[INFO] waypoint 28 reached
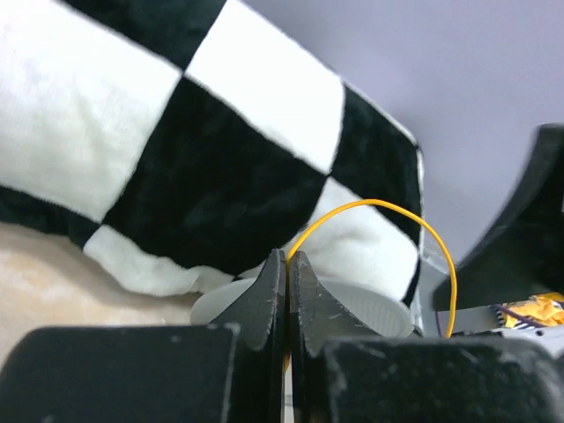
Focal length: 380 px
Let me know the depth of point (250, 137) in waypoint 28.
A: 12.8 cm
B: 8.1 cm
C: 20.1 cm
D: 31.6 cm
D

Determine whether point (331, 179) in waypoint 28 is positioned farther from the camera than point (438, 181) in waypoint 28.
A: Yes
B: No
B

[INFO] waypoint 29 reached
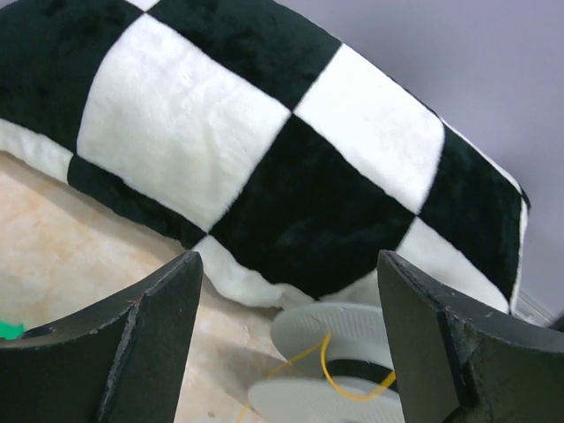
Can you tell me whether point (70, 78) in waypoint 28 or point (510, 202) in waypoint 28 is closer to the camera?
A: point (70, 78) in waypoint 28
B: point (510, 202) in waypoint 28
B

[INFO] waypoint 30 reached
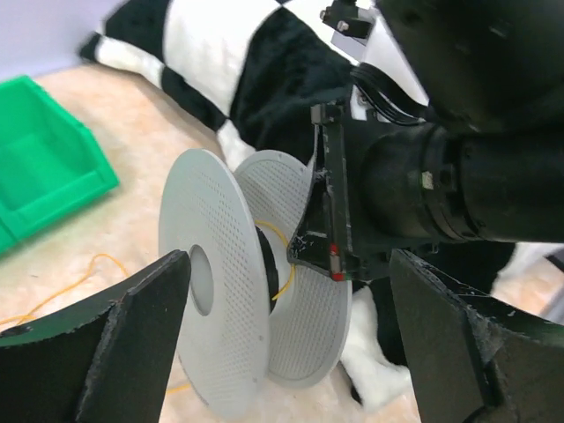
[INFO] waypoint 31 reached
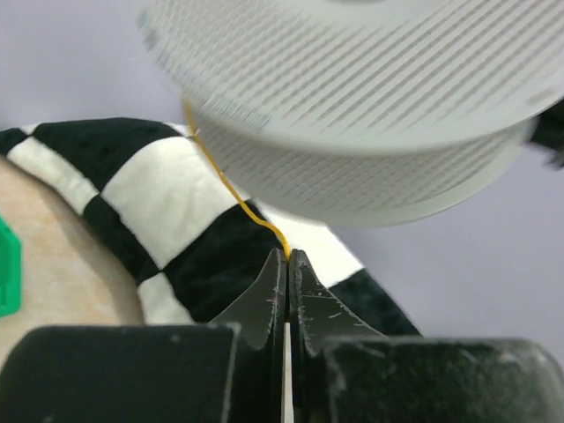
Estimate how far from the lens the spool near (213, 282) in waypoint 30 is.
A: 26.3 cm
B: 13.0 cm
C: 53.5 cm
A

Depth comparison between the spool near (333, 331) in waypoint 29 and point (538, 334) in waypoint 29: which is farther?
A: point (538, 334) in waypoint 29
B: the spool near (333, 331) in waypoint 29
B

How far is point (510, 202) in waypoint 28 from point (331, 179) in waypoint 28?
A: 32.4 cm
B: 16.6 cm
B

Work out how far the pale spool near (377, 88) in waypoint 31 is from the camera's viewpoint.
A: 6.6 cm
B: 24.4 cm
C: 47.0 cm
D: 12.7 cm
D

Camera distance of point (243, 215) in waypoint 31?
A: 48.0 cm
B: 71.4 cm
A

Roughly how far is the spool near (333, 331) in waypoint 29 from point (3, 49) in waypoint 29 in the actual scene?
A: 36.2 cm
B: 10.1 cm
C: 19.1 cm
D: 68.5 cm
A

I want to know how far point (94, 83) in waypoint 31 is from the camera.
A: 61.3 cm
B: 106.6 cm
A

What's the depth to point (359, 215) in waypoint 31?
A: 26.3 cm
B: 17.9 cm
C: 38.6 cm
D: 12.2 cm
B

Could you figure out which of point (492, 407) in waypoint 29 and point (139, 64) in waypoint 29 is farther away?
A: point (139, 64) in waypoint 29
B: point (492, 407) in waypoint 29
A

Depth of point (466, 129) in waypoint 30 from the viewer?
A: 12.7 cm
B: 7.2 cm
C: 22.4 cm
A

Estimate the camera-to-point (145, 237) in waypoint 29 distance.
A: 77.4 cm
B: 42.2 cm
B

